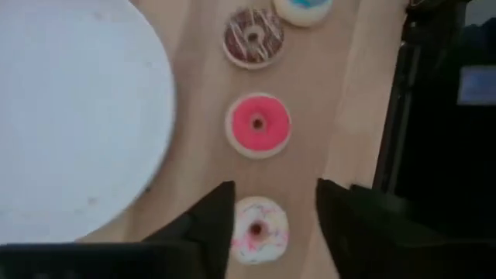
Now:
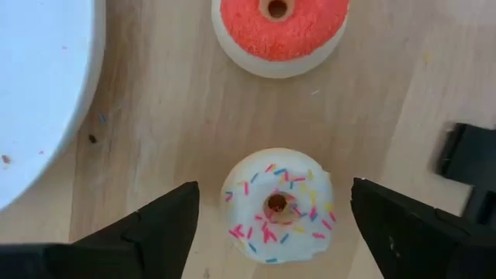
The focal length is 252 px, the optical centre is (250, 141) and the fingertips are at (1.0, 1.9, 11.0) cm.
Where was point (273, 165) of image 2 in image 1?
[254, 204]
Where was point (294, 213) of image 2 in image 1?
[266, 233]
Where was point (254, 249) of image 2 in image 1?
[243, 254]
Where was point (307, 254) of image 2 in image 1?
[273, 256]
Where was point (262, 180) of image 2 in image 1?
[249, 211]
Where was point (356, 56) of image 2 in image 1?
[297, 147]
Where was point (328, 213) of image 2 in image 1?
[284, 231]
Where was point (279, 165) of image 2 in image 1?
[258, 204]
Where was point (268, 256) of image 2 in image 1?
[251, 258]
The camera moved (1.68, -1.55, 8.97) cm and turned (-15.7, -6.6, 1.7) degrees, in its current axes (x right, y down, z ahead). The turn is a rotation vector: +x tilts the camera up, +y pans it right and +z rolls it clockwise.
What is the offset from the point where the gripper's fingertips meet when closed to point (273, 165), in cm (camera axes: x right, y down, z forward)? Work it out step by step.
Match in image 1: (254, 204)
Lens distortion: small
Corrected for the turn = (254, 204) rotated by (15.7, 6.6, -1.7) degrees = (284, 133)
Disparity in y = 133 - 165 = -32 px
Pixels from centre = 133 - 141 = -8 px
Depth = (focal length × move down - pixels from centre × move ahead) / disparity = (252 × (-1.55) - (-8) × 8.97) / (-32) = (-390.6 - (-71.76)) / (-32) = -318.84 / (-32) = 10.0 cm
Right of the camera = (x - centre x) × depth / focal length = (273 - 250) × 10.0 / 252 = 0.9 cm
Down from the camera = (y - centre y) × depth / focal length = (165 - 141) × 10.0 / 252 = 1.0 cm
From the fingertips = (right, down, depth) - fingertips = (0.9, 1.0, 10.0) - (1.0, 1.9, 11.0) = (-0.1, -0.9, -1.0) cm
Between the fingers? maybe
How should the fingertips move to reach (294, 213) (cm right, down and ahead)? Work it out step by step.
Match in image 1: (266, 233)
Lens distortion: small
Corrected for the turn = (266, 233) rotated by (15.7, 6.6, -1.7) degrees = (295, 160)
Disparity in y = 160 - 213 = -53 px
Pixels from centre = 160 - 141 = 19 px
Depth = (focal length × move down - pixels from centre × move ahead) / disparity = (252 × (-1.55) - 19 × 8.97) / (-53) = (-390.6 - 170.43) / (-53) = -561.03 / (-53) = 10.6 cm
Right of the camera = (x - centre x) × depth / focal length = (294 - 250) × 10.6 / 252 = 1.9 cm
Down from the camera = (y - centre y) × depth / focal length = (213 - 141) × 10.6 / 252 = 3.0 cm
From the fingertips = (right, down, depth) - fingertips = (1.9, 3.0, 10.6) - (1.0, 1.9, 11.0) = (0.9, 1.1, -0.4) cm
Between the fingers? yes
